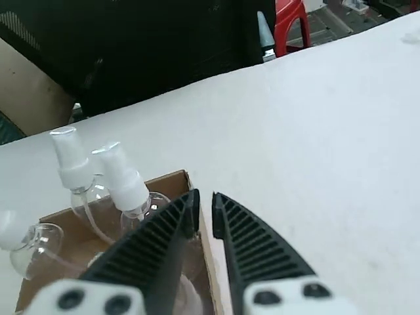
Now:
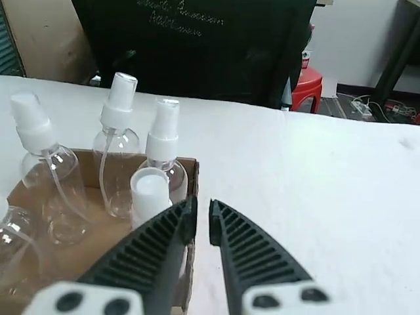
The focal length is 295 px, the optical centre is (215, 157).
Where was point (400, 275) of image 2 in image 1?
out of view
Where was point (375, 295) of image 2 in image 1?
out of view
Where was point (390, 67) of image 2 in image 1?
out of view
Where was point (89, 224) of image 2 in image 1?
hidden
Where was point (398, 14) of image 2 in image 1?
out of view
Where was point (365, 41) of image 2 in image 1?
out of view
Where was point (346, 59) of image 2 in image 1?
out of view
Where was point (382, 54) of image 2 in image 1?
out of view
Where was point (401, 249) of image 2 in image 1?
out of view
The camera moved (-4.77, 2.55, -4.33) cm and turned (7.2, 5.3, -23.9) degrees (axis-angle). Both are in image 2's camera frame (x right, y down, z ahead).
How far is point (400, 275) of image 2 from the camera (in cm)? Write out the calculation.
In image 1: out of view, so can't triangulate
Estimated depth ~ 29.1 cm
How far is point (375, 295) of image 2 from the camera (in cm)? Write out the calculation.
In image 1: out of view, so can't triangulate
Estimated depth ~ 27.2 cm
